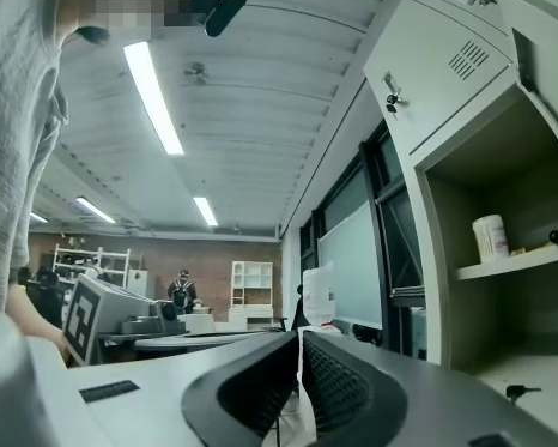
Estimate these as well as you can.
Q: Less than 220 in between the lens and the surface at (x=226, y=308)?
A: Yes.
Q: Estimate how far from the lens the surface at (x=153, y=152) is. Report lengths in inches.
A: 91.9 in from the camera.
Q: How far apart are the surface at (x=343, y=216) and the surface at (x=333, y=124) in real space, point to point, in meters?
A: About 1.219 m apart.
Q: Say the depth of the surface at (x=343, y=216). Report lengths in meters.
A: I'd estimate 2.438 m.
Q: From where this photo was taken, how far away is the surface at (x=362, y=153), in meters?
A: 1.733 m from the camera.
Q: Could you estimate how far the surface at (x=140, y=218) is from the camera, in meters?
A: The camera is 4.193 m from the surface at (x=140, y=218).
